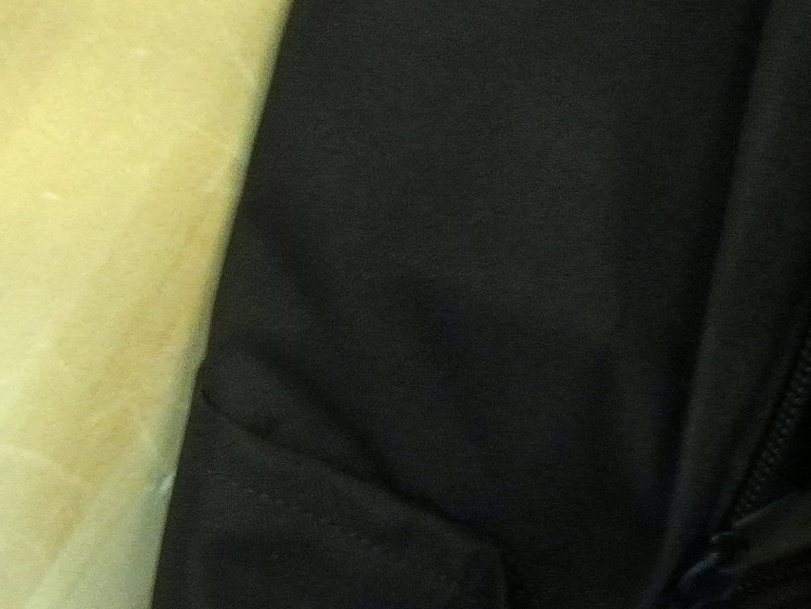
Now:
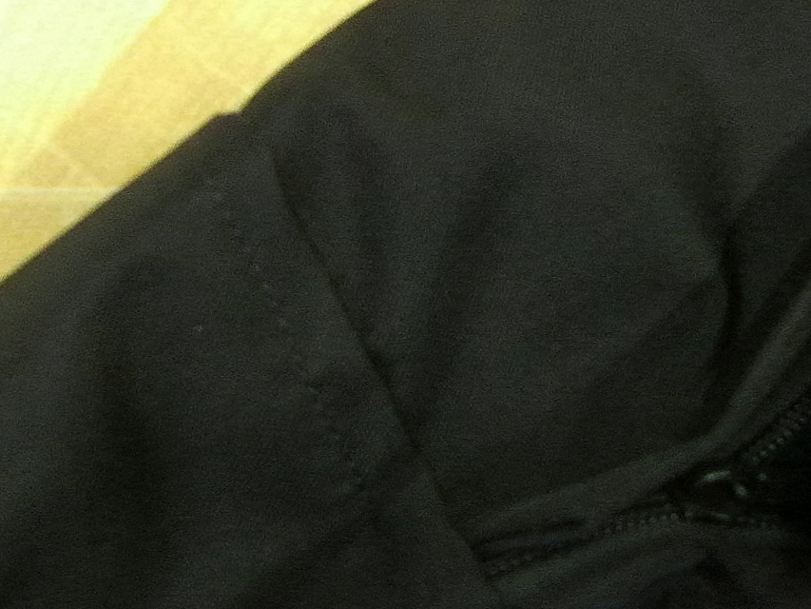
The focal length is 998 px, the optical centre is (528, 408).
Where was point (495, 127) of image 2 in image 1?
out of view
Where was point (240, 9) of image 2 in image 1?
out of view
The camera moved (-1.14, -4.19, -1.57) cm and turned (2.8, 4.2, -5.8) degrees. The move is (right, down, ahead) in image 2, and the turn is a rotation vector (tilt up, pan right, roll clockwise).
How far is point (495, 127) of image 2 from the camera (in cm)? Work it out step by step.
Match in image 1: out of view, so can't triangulate
Depth by eye ≈ 18.7 cm
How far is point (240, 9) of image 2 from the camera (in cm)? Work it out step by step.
Match in image 1: out of view, so can't triangulate
Depth by eye ≈ 18.3 cm
